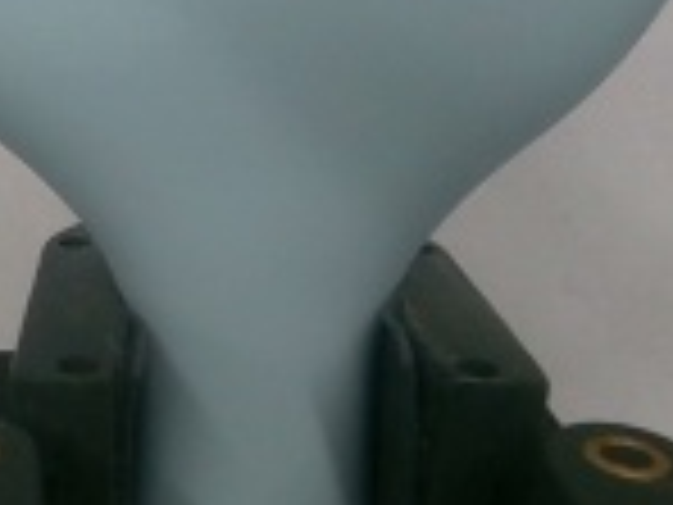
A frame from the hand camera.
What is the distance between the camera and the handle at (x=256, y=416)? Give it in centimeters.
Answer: 8.2 centimeters
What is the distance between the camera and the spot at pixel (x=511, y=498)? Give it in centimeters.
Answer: 8.0 centimeters
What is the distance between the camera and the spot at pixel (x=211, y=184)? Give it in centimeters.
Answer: 7.5 centimeters
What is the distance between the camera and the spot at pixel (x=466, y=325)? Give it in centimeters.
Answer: 8.8 centimeters
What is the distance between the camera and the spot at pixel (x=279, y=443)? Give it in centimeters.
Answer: 8.3 centimeters
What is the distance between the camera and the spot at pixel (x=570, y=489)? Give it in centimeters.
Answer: 7.3 centimeters
